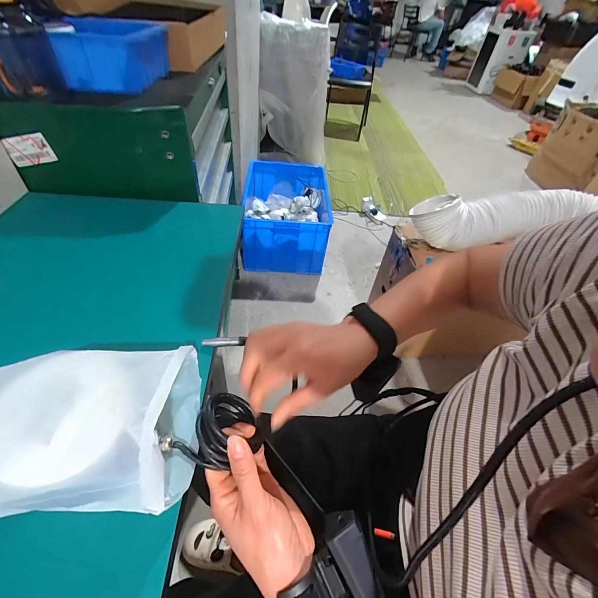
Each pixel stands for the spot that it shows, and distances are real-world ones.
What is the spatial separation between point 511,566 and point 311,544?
15.3 cm

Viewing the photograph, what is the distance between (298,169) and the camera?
1.824m

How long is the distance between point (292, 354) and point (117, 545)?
0.665ft

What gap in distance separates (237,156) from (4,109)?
3.344 ft

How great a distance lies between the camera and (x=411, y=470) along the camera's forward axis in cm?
46.7

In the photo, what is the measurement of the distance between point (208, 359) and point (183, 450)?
0.107 metres

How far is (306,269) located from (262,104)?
4.164 feet

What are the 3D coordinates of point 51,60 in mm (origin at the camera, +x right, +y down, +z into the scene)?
(-396, -380, 491)

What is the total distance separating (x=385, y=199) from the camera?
2.192 meters

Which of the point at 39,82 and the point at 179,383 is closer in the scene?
the point at 179,383

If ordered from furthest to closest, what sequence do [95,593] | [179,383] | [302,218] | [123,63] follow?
[302,218] → [123,63] → [179,383] → [95,593]

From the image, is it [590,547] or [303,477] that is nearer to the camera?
[590,547]

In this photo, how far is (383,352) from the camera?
34.5cm

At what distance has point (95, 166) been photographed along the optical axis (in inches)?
21.66

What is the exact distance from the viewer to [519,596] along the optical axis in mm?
182

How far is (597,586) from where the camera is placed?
153 mm

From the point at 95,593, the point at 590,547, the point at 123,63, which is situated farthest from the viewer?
the point at 123,63

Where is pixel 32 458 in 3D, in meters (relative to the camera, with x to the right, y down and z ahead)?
(-0.179, 0.107, 0.205)

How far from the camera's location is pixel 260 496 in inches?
10.37

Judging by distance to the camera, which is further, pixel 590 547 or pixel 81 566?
pixel 81 566

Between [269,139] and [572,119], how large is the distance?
1986 mm

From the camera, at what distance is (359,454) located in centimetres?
49.6

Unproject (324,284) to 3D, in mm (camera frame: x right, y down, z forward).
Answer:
(126, -71, 1588)
